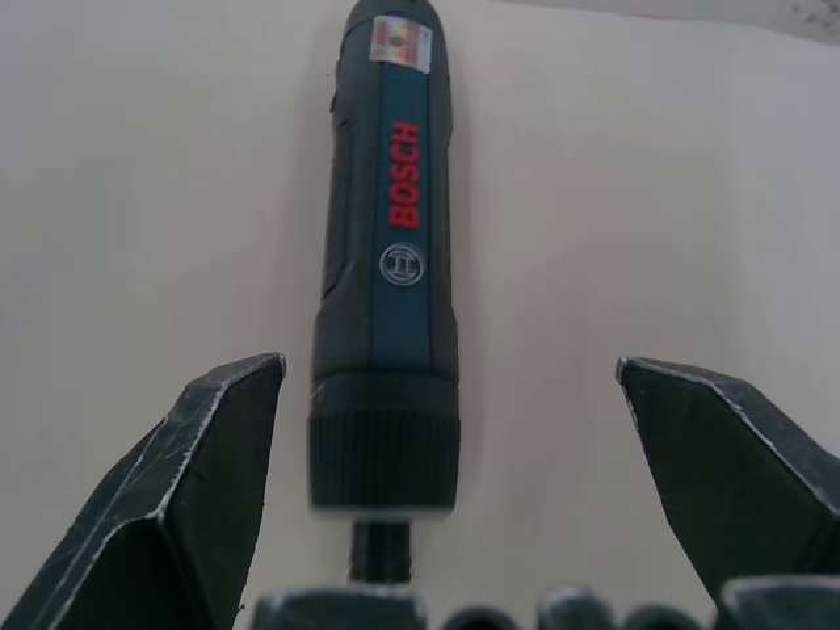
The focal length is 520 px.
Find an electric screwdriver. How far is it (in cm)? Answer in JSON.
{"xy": [383, 414], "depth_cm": 11.3}
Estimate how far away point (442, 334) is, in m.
0.127
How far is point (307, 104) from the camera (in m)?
0.186
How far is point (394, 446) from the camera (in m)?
0.112
